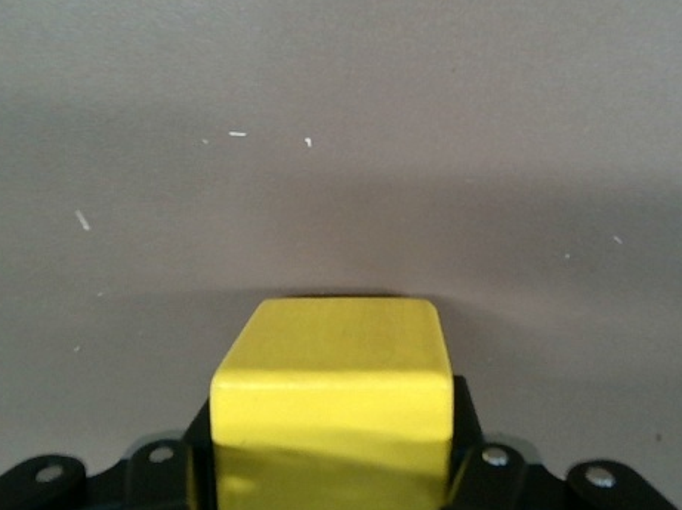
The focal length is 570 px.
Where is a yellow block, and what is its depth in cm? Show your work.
Pixel: (333, 388)
Opposite edges: (212, 424), (451, 424)
Size in the image = 451 - 212 = 239 px
Physical size: about 5.1 cm
Distance from the camera = focal length * physical size / size in the image = 570 * 5.1 / 239 = 12.2 cm
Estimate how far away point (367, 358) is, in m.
0.130
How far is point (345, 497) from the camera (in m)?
0.124
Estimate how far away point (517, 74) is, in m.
0.159
